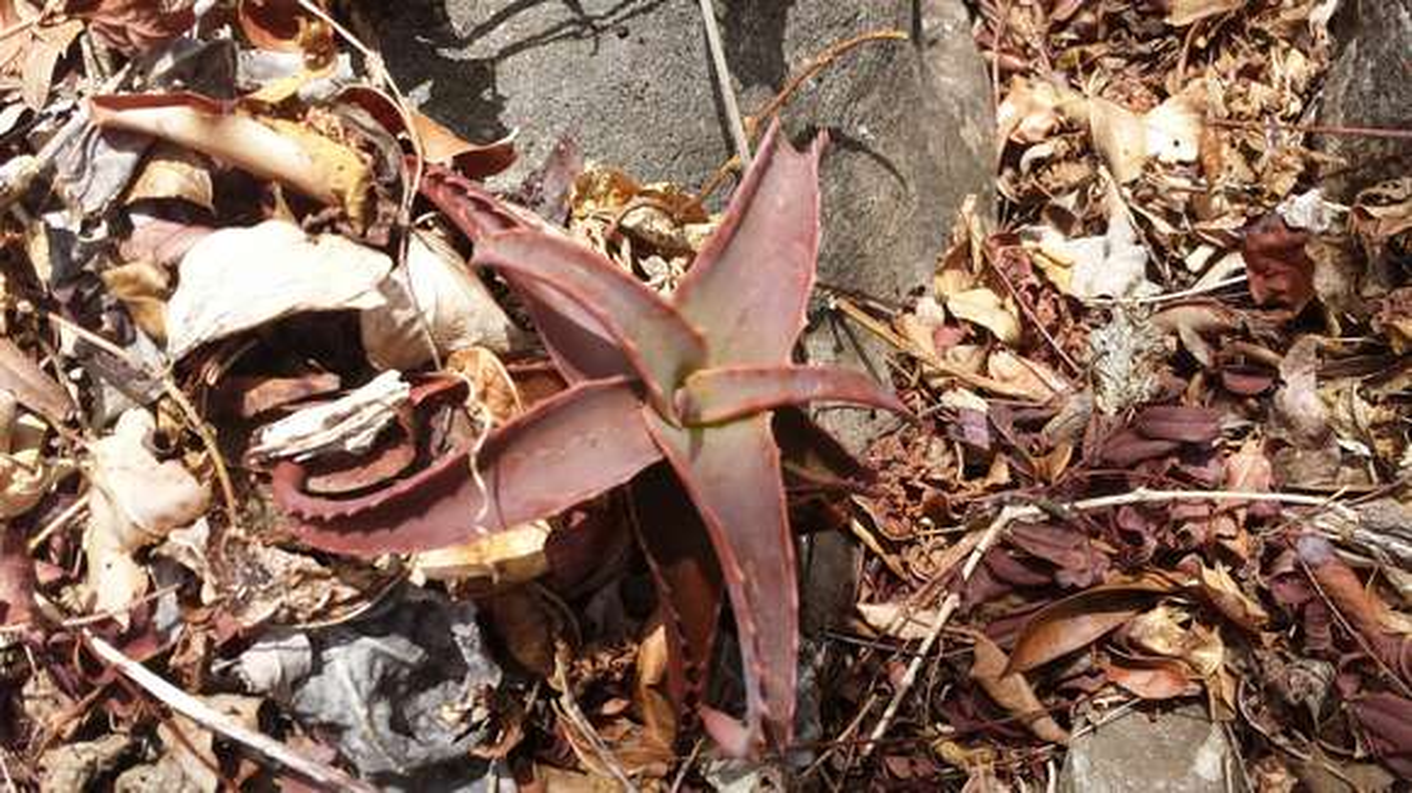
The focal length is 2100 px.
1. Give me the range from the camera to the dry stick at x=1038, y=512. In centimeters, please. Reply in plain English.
The range from the camera to the dry stick at x=1038, y=512 is 69.8 centimeters.
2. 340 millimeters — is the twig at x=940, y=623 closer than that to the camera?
no
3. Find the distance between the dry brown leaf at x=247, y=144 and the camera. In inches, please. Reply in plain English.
The dry brown leaf at x=247, y=144 appears at a camera distance of 23.7 inches.
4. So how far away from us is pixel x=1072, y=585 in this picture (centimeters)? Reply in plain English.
Pixel x=1072, y=585 appears at a camera distance of 68.5 centimeters.
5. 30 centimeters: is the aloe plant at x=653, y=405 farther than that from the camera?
yes
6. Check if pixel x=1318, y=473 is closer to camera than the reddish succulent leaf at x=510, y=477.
no
